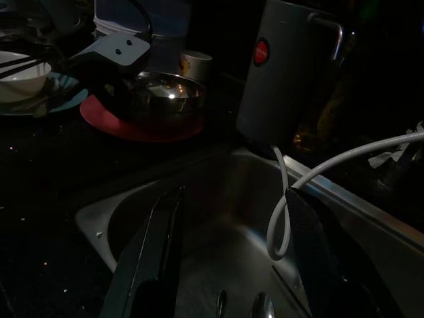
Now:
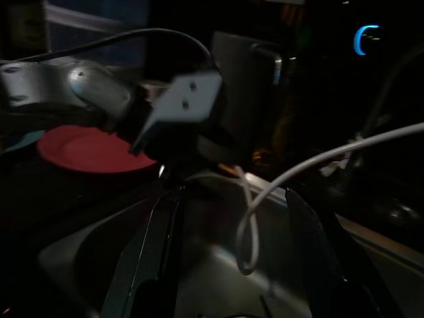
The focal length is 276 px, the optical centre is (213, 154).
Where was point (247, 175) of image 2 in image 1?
[285, 158]
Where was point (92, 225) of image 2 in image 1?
[126, 192]
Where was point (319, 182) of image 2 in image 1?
[365, 173]
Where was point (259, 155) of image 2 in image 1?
[300, 139]
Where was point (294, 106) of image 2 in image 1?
[347, 87]
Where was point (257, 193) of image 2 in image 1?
[295, 179]
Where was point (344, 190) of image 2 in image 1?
[392, 184]
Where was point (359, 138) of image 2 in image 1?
[418, 129]
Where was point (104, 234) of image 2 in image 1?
[137, 202]
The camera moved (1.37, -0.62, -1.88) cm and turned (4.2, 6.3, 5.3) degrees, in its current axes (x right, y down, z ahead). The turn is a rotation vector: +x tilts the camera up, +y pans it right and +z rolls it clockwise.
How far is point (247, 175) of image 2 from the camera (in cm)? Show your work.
In image 1: (285, 158)
Lens distortion: small
Without the rotation = (285, 158) rotated by (-4.2, -6.3, -5.3) degrees = (255, 173)
Parallax in x = 255 − 247 = 8 px, too small to triangulate
Depth ≈ 55.3 cm
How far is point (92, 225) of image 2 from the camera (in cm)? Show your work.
In image 1: (126, 192)
Lens distortion: small
Without the rotation = (126, 192) rotated by (-4.2, -6.3, -5.3) degrees = (95, 225)
Parallax in x = 95 − 92 = 3 px, too small to triangulate
Depth ≈ 38.7 cm
